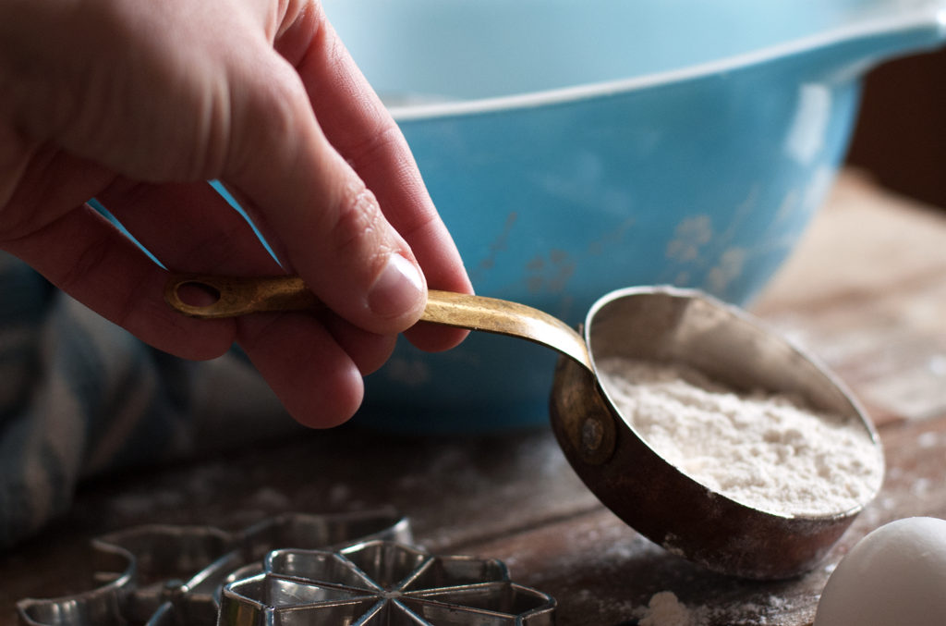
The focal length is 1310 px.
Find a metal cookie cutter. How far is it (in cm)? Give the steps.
Position in the image: (382, 589)
Opposite edges: (224, 589), (552, 600)
Apparent size = sqrt((552 - 224)^2 + (600 - 589)^2) = 328 px
Actual size: about 7.0 cm
Distance from the camera = focal length * actual size / apparent size = 1310 * 7.0 / 328 = 28.0 cm
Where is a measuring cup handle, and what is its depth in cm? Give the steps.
Position in the image: (433, 313)
Opposite edges: (164, 286), (581, 339)
Apparent size = sqrt((581 - 164)^2 + (339 - 286)^2) = 420 px
Actual size: about 8.8 cm
Distance from the camera = focal length * actual size / apparent size = 1310 * 8.8 / 420 = 27.4 cm
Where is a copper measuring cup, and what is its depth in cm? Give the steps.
Position in the image: (607, 429)
Opposite edges: (175, 276), (863, 503)
Apparent size = sqrt((863 - 175)^2 + (503 - 276)^2) = 724 px
Actual size: about 15.8 cm
Distance from the camera = focal length * actual size / apparent size = 1310 * 15.8 / 724 = 28.6 cm
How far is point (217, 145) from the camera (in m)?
0.240
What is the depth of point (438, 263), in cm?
30.2
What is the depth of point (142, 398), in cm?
37.6
